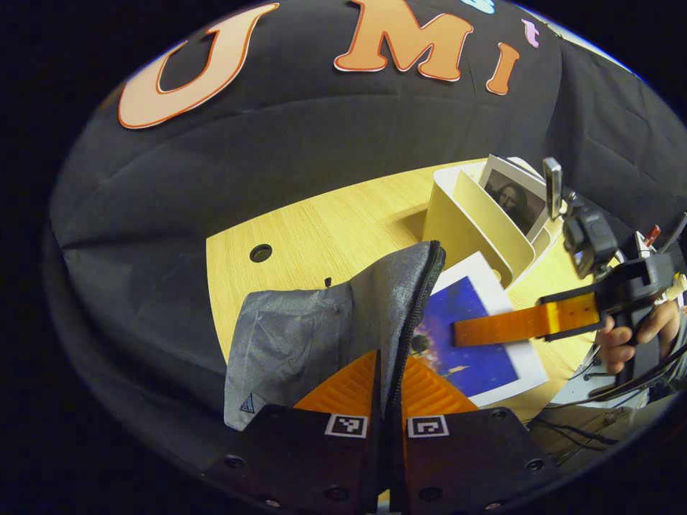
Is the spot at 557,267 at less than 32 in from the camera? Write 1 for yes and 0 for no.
1

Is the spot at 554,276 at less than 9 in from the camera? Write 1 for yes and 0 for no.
0

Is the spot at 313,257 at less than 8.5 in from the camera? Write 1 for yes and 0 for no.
0

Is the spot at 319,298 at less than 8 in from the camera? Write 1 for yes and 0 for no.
0

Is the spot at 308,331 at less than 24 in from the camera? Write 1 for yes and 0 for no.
1

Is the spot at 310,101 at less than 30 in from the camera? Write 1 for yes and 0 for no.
1

